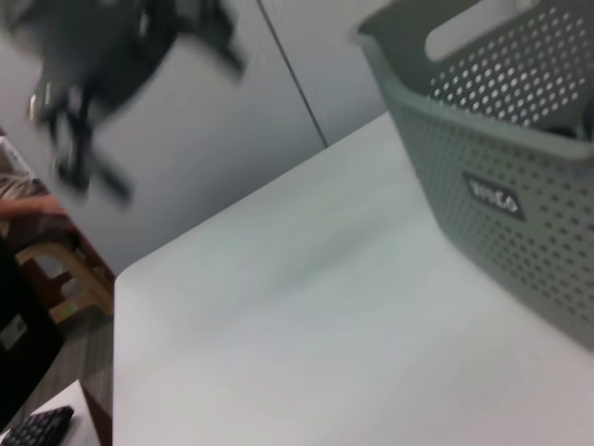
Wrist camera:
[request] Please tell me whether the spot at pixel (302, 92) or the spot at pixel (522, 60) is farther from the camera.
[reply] The farther one is the spot at pixel (302, 92).
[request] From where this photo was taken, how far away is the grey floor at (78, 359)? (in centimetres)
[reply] About 223 centimeters from the camera.
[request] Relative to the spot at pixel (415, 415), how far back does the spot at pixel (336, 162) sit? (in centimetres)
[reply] Roughly 38 centimeters farther from the camera.
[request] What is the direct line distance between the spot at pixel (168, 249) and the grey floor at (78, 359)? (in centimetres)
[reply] The distance is about 169 centimeters.
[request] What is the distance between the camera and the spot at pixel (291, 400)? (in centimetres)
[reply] The spot at pixel (291, 400) sits about 43 centimeters away.
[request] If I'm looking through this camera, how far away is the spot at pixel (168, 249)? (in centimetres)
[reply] The camera is 77 centimeters from the spot at pixel (168, 249).
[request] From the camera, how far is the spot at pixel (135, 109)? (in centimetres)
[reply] Roughly 78 centimeters from the viewpoint.
